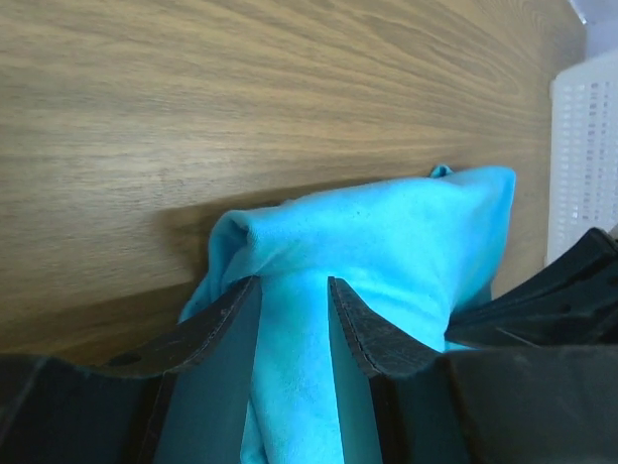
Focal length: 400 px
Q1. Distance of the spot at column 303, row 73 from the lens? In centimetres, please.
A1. ~16.9 centimetres

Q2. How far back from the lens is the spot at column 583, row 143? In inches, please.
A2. ~18.8 inches

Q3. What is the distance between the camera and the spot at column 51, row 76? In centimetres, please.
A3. ~10.1 centimetres

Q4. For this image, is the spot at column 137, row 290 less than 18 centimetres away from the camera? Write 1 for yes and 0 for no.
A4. 1

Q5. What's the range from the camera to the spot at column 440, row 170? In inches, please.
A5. ~10.7 inches

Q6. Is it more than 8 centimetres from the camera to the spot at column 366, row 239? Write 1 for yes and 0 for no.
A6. 1

